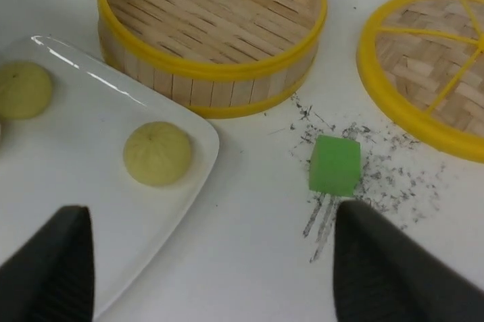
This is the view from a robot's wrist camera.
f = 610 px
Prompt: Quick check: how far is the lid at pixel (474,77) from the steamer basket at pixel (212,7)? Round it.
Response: 0.26 m

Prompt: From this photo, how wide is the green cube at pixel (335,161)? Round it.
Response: 0.04 m

